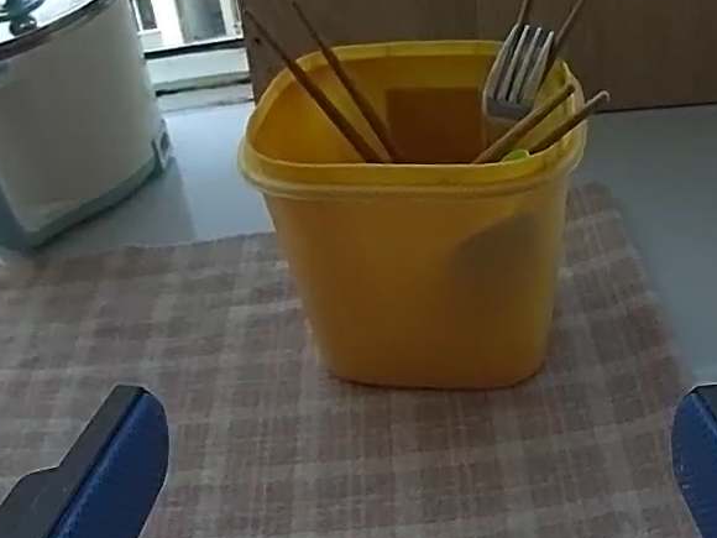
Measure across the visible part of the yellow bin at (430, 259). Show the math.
True size ≈ 17.4 cm
Edge pixels: (411, 40), (411, 387)
Size in the image = 387 − 40 = 347 px
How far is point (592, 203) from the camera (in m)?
0.489
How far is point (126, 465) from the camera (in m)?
0.100
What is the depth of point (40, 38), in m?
0.446
